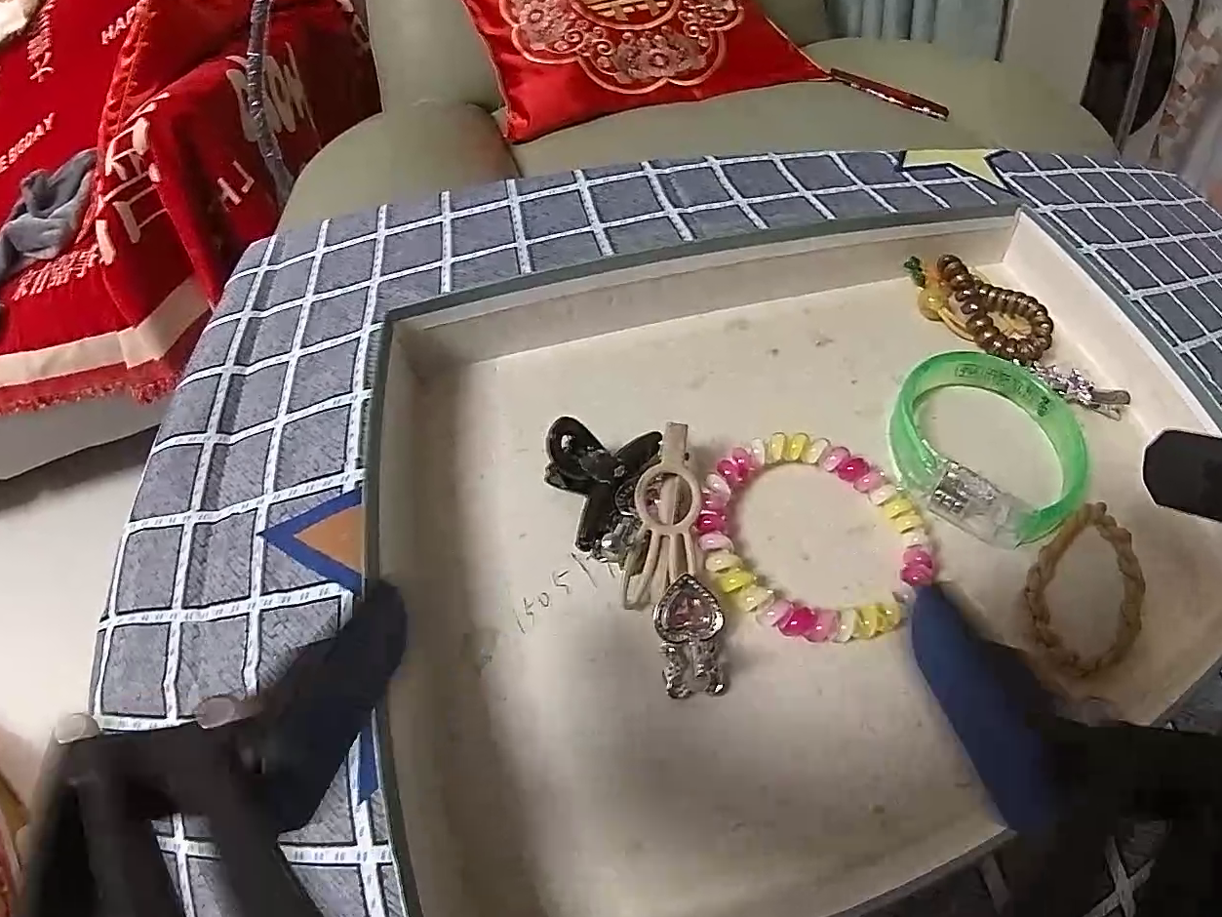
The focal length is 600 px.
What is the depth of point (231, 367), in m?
0.24
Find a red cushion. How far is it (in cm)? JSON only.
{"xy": [626, 14], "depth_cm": 62.9}
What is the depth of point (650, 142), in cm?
58.4
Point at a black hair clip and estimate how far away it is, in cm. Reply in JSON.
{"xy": [582, 467], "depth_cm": 17.2}
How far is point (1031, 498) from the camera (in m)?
0.17
